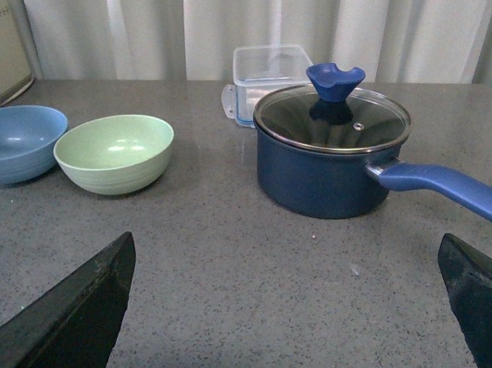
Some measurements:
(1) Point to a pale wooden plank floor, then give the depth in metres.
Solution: I can't find the pale wooden plank floor in this picture.
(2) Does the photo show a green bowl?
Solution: Yes
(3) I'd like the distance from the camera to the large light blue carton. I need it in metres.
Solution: I can't answer that: there isn't a large light blue carton in the photo.
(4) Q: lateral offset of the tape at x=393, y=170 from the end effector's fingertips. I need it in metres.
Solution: I can't spot any tape.
